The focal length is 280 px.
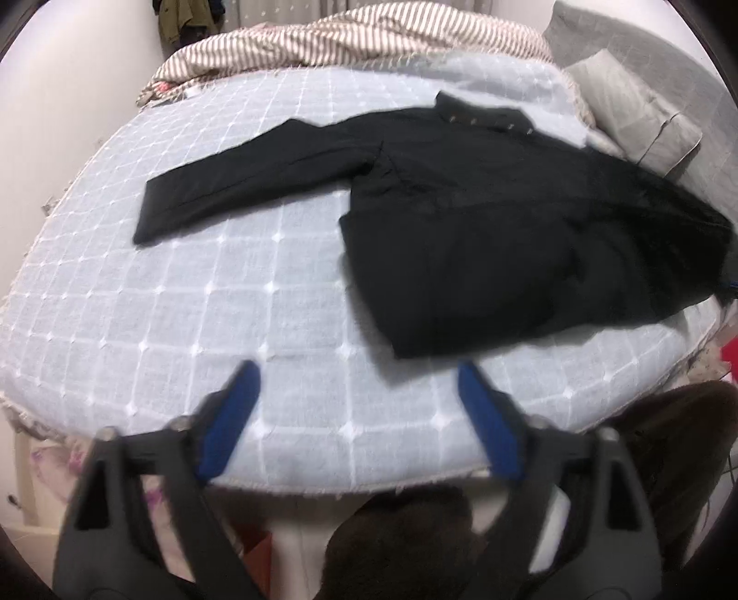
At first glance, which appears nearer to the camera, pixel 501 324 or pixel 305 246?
pixel 501 324

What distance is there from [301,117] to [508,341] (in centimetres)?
49.5

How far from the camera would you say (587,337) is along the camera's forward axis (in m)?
0.21

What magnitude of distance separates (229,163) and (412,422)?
0.36 metres

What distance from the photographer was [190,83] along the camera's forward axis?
0.53 meters

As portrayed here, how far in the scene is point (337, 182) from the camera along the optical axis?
31.1 centimetres

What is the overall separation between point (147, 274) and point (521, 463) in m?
0.33

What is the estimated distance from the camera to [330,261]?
25.5 cm

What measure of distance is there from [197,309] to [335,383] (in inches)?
5.45

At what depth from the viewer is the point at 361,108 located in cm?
46.8

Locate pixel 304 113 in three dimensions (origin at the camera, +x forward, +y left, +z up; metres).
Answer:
(0.452, 0.109, 0.340)

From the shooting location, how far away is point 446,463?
0.531 feet

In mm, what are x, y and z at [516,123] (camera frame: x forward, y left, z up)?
(446, -327, 355)

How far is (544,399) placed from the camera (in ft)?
0.61

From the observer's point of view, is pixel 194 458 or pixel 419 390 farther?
pixel 419 390

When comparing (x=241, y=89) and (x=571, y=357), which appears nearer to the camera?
(x=571, y=357)

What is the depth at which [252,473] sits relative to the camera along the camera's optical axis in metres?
0.15
